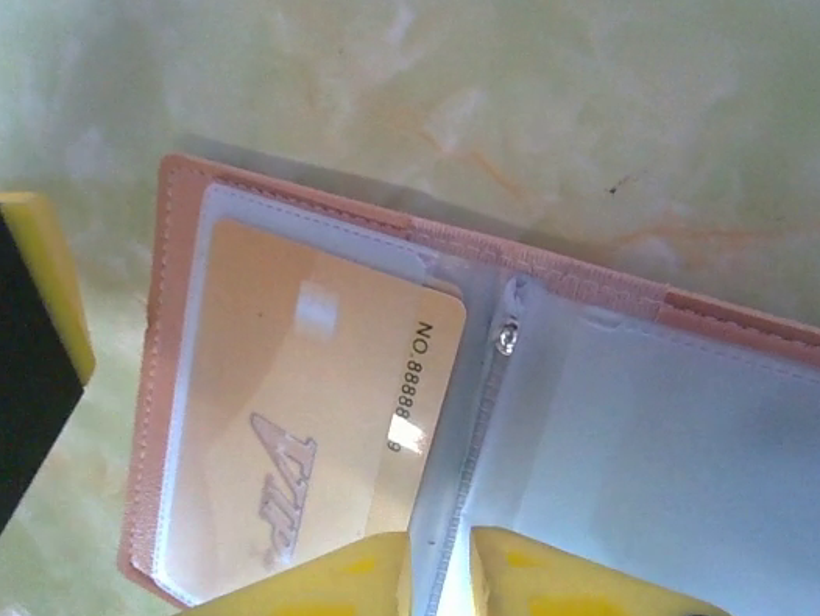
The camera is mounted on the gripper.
Question: Reading the photo row by row from the top, which of the brown wallet or the tan-gold credit card at column 325, row 353 would you reach first?
Answer: The tan-gold credit card

Question: Which way should the wrist shift in the image, left or right, to go from hovering above the tan-gold credit card at column 325, row 353 to hovering above the brown wallet?
Answer: Right

Question: Suppose the tan-gold credit card at column 325, row 353 and the brown wallet switched positions. On which side of the brown wallet would the tan-gold credit card at column 325, row 353 then be, right or left?
Answer: Right

